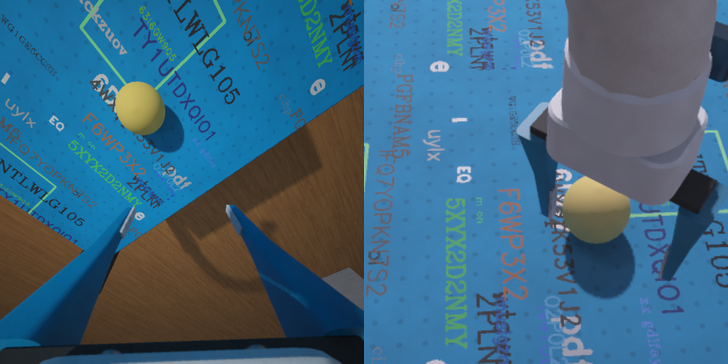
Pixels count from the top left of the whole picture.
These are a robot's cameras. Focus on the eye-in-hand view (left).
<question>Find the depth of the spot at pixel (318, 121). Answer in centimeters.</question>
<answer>~81.8cm</answer>
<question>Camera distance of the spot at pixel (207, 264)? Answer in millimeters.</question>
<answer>~1279mm</answer>
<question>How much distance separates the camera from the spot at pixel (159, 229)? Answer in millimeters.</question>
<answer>~1106mm</answer>
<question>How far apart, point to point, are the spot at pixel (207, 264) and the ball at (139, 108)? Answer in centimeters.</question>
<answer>~143.4cm</answer>
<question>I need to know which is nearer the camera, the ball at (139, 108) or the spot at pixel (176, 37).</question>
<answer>the ball at (139, 108)</answer>
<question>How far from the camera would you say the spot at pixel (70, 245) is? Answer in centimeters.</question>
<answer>~115.2cm</answer>
